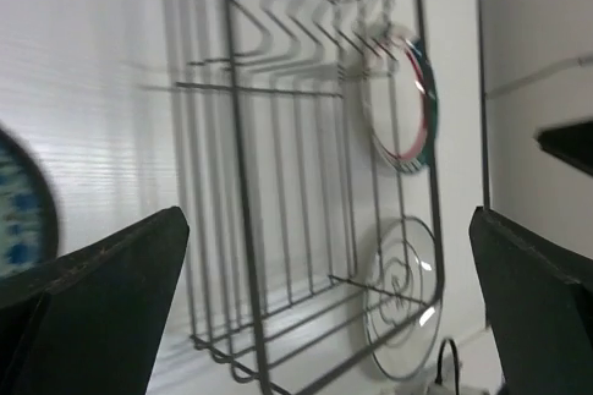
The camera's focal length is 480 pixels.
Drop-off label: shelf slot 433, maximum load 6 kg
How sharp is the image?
It is somewhat soft and blurry.
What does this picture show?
It shows a dark wire rack with round, plate-like items near it, seen between two black gripper fingers.
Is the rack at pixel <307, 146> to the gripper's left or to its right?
Left.
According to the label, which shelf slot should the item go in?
Shelf slot 433
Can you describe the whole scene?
A dark metal wire rack stands on a pale surface, with a white round item with a red and green rim and a pale or clear round item on its right side. Part of a dark-rimmed, blue-patterned round item shows at the left edge. Two black gripper fingers reach in from the lower left and lower right.
